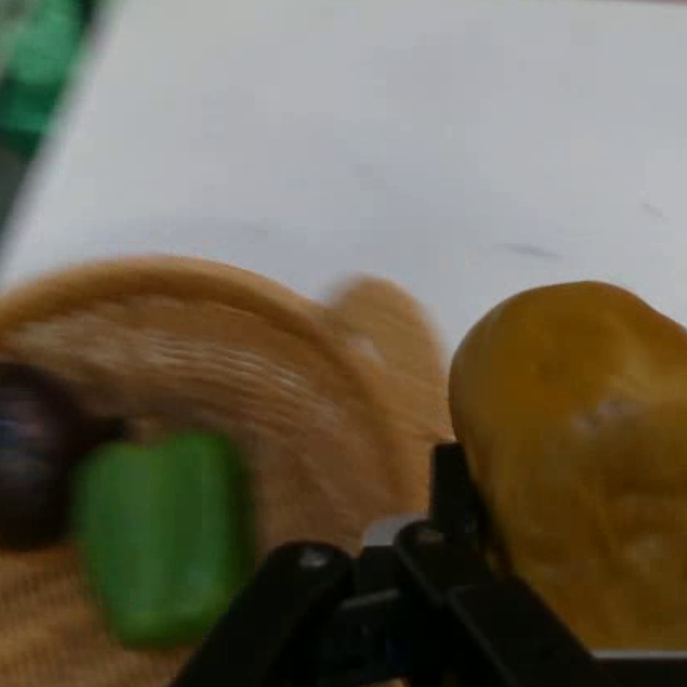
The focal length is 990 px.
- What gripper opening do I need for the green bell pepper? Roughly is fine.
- 0.07 meters
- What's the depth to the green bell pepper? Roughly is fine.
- 0.39 meters
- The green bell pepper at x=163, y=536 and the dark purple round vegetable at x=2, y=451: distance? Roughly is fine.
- 0.08 meters
